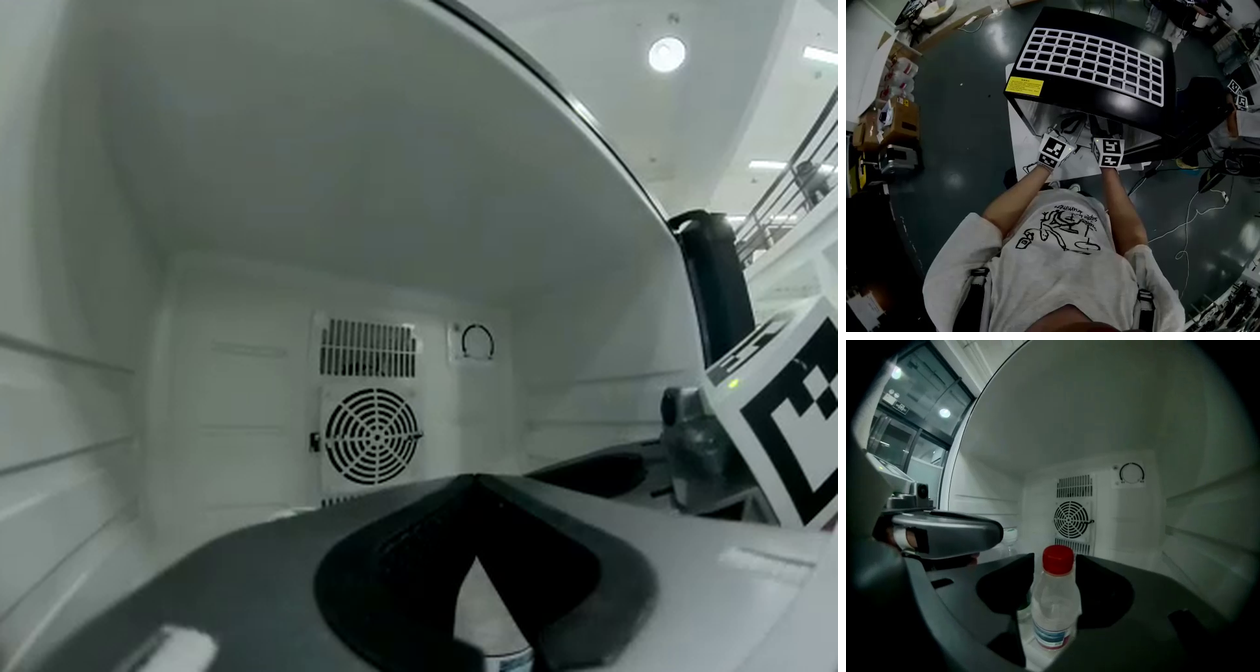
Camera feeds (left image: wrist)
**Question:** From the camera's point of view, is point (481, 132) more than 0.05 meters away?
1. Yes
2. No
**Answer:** 1

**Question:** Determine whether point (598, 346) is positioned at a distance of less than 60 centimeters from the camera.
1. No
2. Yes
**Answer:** 2

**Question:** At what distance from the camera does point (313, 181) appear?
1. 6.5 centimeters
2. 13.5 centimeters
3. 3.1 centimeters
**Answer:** 2

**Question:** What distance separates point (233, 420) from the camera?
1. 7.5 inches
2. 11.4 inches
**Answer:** 1

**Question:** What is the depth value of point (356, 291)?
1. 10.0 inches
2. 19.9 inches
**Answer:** 1

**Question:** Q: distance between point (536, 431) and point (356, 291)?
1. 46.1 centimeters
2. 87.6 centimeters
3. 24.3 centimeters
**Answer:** 3

